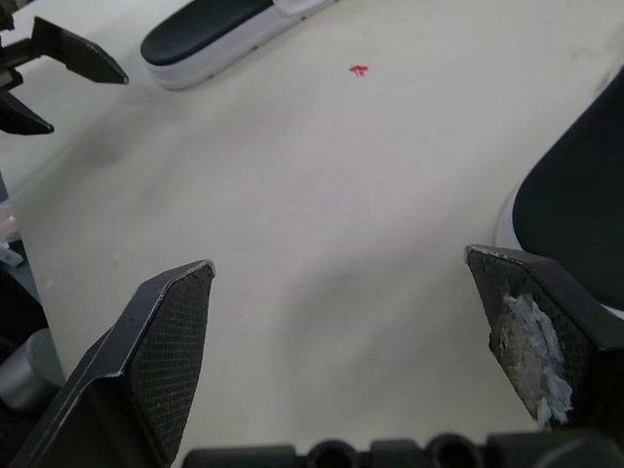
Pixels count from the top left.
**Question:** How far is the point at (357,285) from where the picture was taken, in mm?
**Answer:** about 164 millimeters

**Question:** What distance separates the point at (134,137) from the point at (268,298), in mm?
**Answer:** about 179 millimeters

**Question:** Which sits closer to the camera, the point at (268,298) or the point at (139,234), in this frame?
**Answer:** the point at (268,298)

